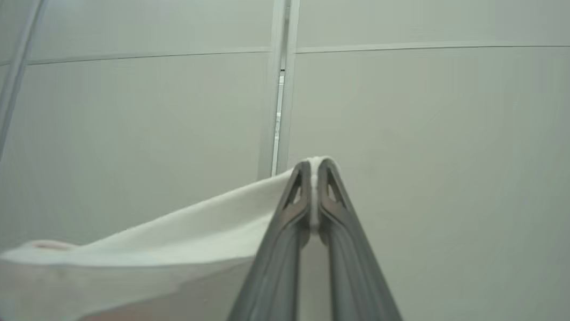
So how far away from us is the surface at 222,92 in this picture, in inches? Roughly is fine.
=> The camera is 25in from the surface at 222,92.
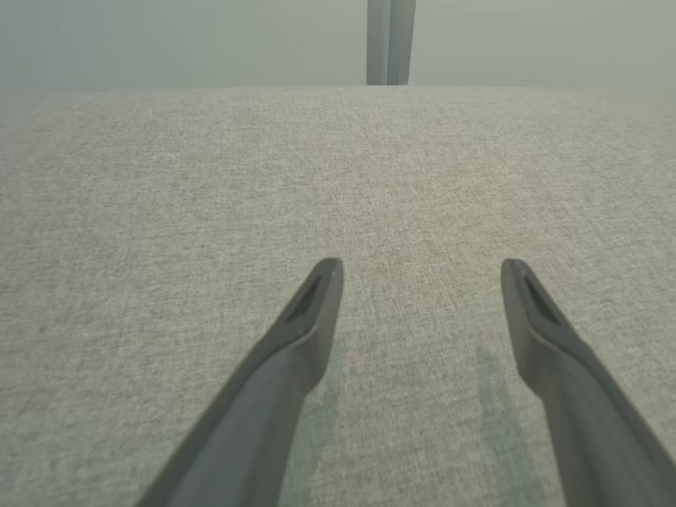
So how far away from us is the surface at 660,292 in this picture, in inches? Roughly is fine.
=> The camera is 5in from the surface at 660,292.
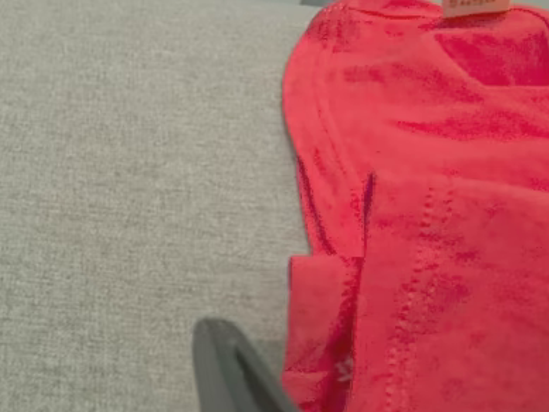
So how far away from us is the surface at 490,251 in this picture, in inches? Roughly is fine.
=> The camera is 7in from the surface at 490,251.
